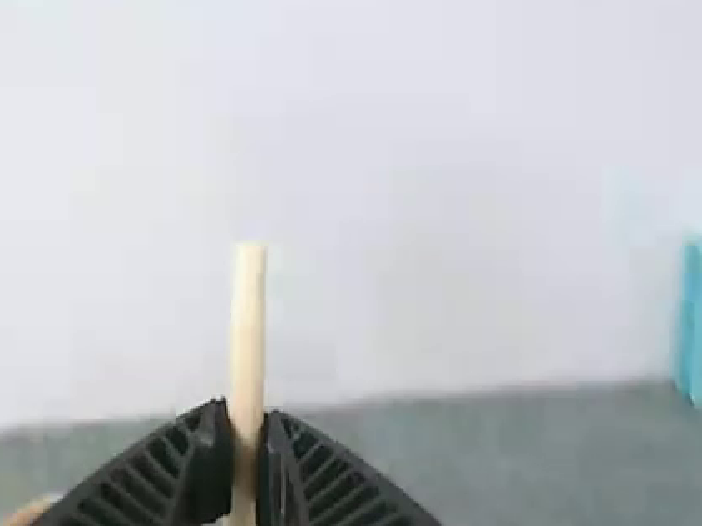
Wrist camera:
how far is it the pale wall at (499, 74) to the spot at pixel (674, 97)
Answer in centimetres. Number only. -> 10.1
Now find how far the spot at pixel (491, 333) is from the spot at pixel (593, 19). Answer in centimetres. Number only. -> 21.4
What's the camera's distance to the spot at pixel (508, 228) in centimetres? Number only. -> 48.7
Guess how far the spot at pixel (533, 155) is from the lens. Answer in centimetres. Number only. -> 46.1
